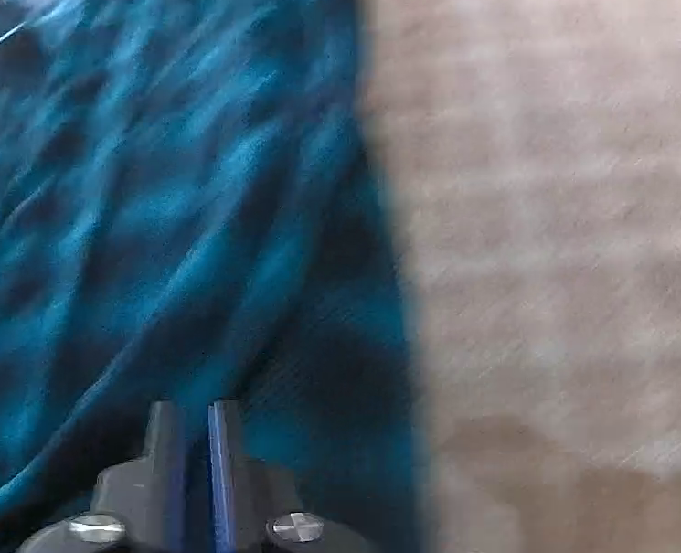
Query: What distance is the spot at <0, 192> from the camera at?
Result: 11.7 inches
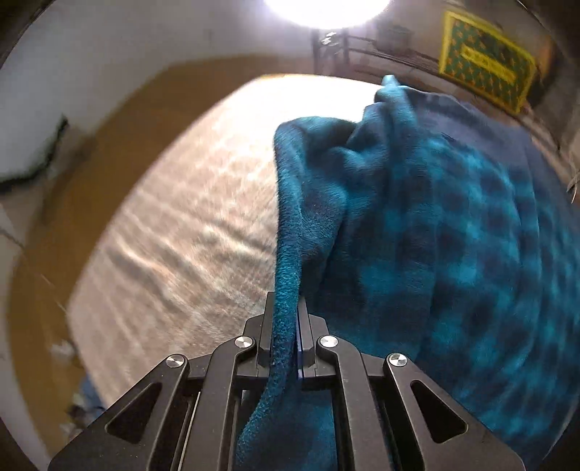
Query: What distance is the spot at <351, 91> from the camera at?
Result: 12.2 inches
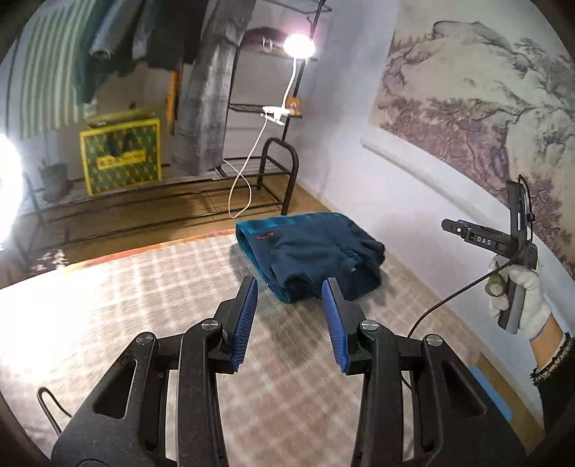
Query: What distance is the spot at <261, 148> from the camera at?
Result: 57.3 inches
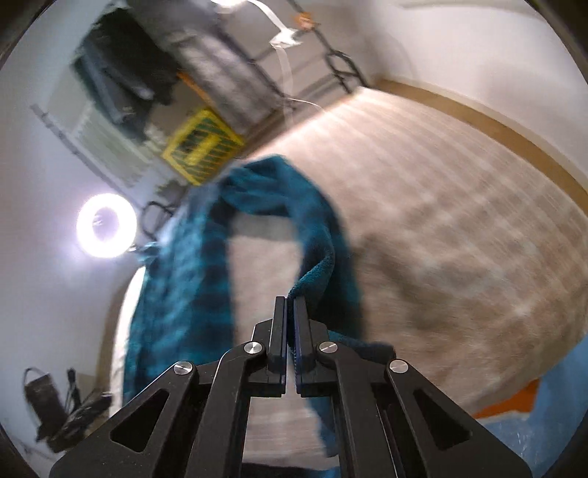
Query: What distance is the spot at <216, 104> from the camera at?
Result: 29.7 inches
